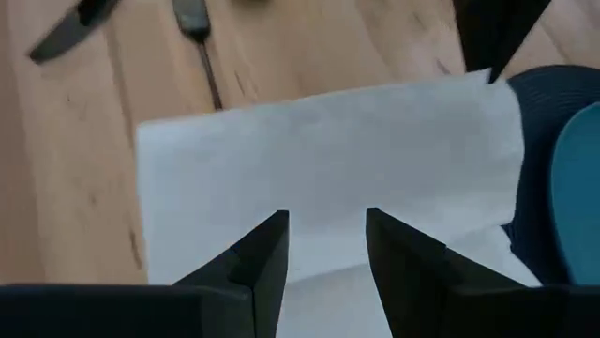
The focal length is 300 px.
### Can you tell how far the knife located at [88, 14] is from the camera, in inches?
9.0 inches.

### Move the end effector until it points at the knife located at [88, 14] — how far in each direction, sideways and vertical, in inches?
6.8 inches to the left and 3.5 inches up.

